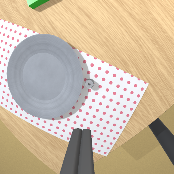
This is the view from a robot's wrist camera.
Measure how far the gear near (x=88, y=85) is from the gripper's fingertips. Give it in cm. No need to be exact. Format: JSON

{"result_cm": 25}

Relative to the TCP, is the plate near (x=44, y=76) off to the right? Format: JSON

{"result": false}

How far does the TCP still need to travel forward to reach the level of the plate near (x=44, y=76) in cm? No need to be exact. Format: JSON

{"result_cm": 25}

